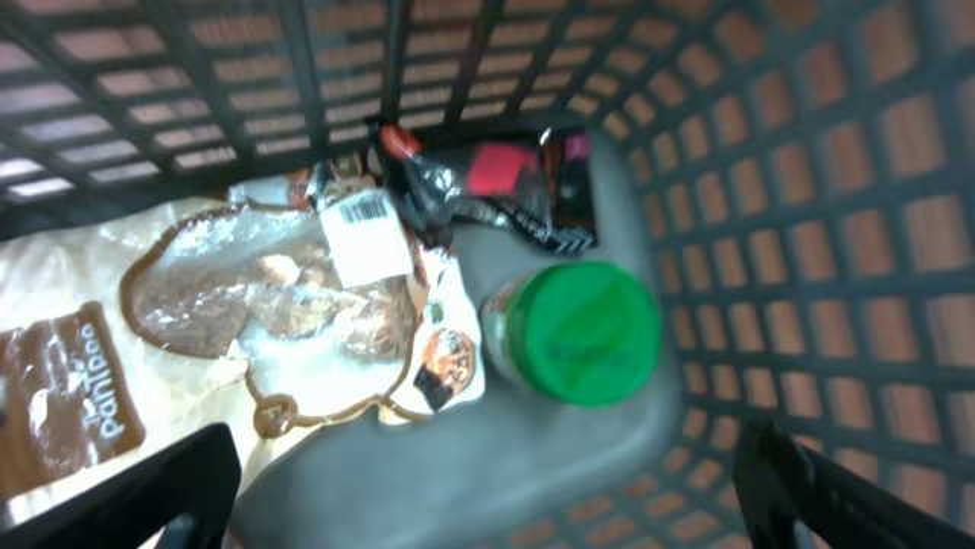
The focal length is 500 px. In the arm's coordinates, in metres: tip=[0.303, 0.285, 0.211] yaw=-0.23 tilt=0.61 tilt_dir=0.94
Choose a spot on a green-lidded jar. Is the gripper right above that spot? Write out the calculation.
Green-lidded jar: at (570, 321)
Going straight down, the gripper lands at: (402, 371)
Offset right in the image ≈ 0.067 m
Offset up in the image ≈ 0.027 m
Image right, in the arm's axes = (cos(yaw), sin(yaw)) = (cos(-0.23), sin(-0.23)) = (0.974, -0.228)
Image up, in the arm's axes = (-sin(yaw), cos(yaw)) = (0.228, 0.974)
Move = offset right * image right + offset up * image up = 0.067 * (0.974, -0.228) + 0.027 * (0.228, 0.974) = (0.071, 0.011) m
Goal = tip + move = (0.303, 0.285) + (0.071, 0.011) = (0.374, 0.296) m
Distance to move = sqrt(0.071^2 + 0.011^2) = 0.072 m
Lined up (within 0.02 m)? 0.072 >= 0.02, so no
